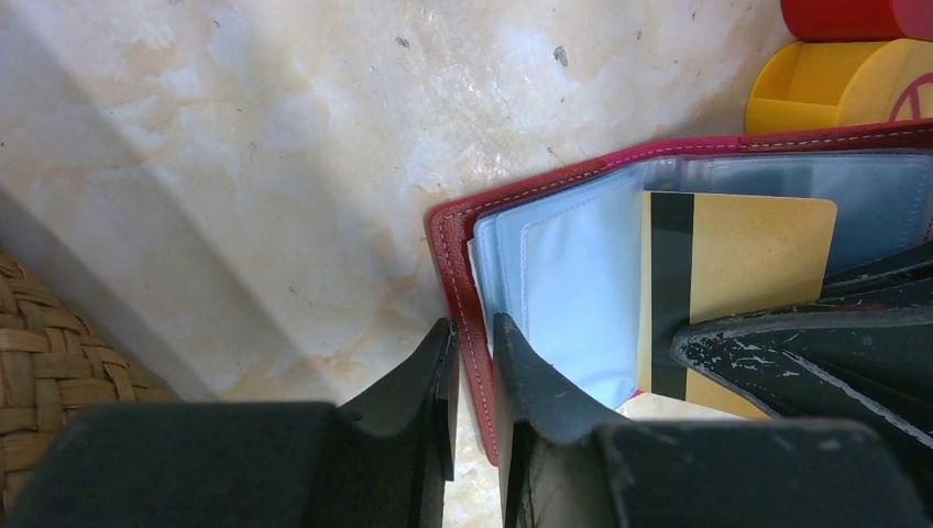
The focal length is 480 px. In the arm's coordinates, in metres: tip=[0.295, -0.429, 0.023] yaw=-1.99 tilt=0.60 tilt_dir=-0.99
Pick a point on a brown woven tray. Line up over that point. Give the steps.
Brown woven tray: at (66, 373)
Going straight down, the gripper lands at: (470, 321)
Gap right in the picture ≈ -0.095 m
Gap up in the picture ≈ 0.016 m (as if seen from straight overhead; perspective puts the point's pixel below the landing spot)
Picture right, in the arm's axes = (cos(yaw), sin(yaw)) = (cos(-1.99), sin(-1.99)) = (-0.407, -0.913)
Picture up, in the arm's axes = (-sin(yaw), cos(yaw)) = (0.913, -0.407)
Move = gap right × picture right + gap up × picture up = -0.095 × (-0.407, -0.913) + 0.016 × (0.913, -0.407) = (0.053, 0.080) m
New position = tip + move = (0.295, -0.429) + (0.053, 0.080) = (0.348, -0.349) m
Distance to move = √(0.053² + 0.080²) = 0.096 m
Already lined up (within 0.02 m)? 0.096 ≥ 0.02, so no
